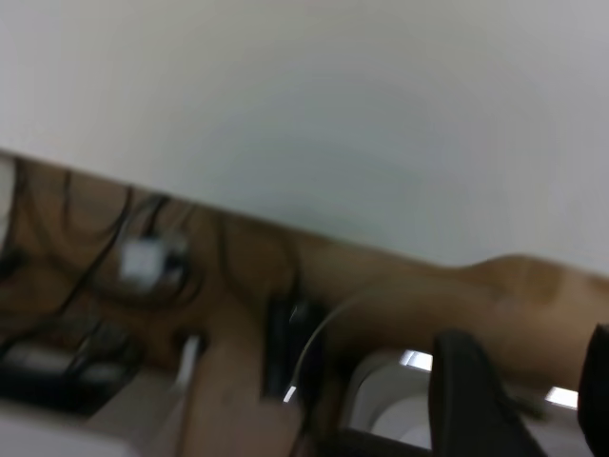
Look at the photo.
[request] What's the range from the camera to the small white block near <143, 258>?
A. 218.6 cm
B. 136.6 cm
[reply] B
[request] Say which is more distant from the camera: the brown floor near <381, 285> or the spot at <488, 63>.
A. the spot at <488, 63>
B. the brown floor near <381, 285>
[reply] B
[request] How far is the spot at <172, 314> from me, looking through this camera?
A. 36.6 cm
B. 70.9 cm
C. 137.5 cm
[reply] C
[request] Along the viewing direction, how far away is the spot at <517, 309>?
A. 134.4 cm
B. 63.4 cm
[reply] A
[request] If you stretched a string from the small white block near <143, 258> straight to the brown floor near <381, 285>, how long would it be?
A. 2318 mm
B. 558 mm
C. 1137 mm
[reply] B
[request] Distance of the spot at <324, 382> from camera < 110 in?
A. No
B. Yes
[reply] B
